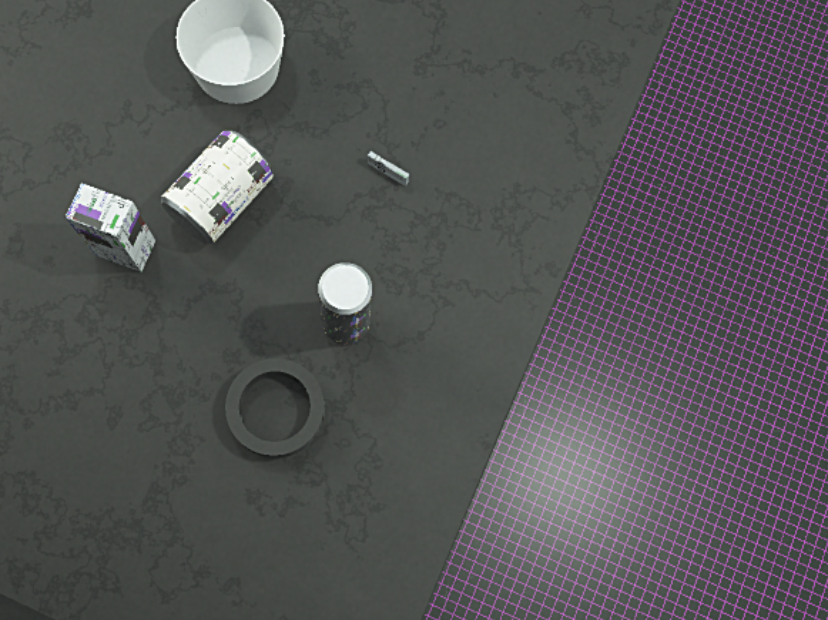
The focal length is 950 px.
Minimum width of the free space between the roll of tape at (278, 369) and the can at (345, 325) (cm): 4.6 cm
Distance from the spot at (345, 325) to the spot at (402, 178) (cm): 21.4 cm
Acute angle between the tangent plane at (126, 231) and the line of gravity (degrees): 1 degree
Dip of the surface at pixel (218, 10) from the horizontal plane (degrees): 81 degrees
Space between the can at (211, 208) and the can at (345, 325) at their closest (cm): 13.8 cm
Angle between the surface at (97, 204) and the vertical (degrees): 90 degrees
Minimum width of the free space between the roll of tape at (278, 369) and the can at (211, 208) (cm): 14.2 cm
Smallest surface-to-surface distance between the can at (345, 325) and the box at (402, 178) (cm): 15.0 cm
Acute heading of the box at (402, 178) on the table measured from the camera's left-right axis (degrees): 32 degrees
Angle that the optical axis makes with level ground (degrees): 74 degrees
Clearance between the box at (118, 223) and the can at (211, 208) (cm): 3.0 cm
